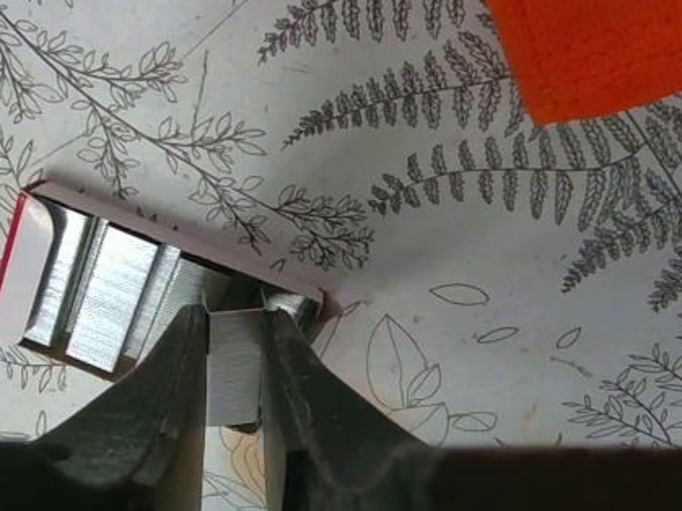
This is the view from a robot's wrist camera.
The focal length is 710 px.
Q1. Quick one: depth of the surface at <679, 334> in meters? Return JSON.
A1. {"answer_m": 0.163}

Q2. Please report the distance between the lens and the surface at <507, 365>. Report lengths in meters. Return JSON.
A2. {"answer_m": 0.168}

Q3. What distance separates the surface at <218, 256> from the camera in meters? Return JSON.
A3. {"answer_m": 0.153}

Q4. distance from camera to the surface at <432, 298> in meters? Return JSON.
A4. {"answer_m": 0.160}

